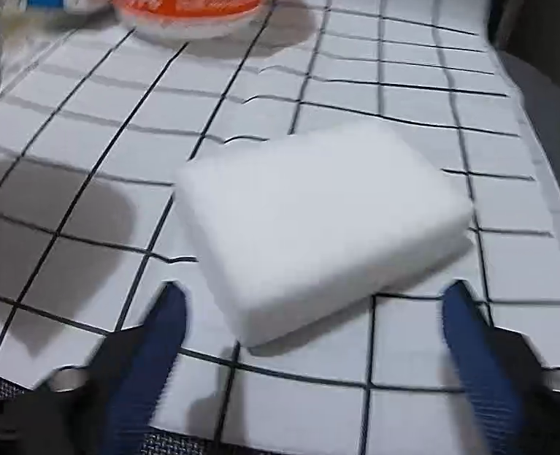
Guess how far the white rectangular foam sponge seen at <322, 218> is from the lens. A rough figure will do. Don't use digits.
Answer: Sixteen centimetres.
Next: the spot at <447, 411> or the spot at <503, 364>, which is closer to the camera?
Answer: The spot at <503, 364>.
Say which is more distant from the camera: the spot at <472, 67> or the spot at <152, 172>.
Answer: The spot at <472, 67>.
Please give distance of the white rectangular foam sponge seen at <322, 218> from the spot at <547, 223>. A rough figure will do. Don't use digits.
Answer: Twelve centimetres.
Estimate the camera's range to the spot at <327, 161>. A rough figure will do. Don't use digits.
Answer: Seventeen centimetres.
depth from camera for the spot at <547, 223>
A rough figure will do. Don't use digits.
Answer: Nineteen centimetres.
